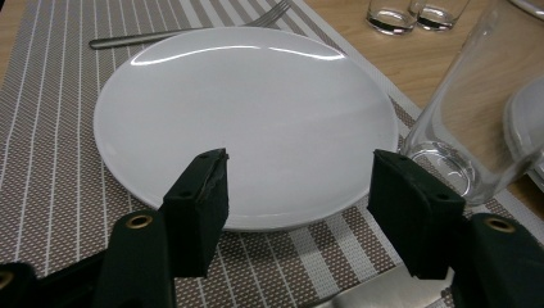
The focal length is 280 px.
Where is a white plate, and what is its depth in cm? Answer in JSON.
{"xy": [250, 91], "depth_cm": 21.9}
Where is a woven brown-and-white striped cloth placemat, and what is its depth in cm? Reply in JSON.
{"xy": [282, 268], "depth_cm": 14.0}
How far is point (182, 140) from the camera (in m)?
0.18
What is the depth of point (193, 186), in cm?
6.9
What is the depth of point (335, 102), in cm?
22.0
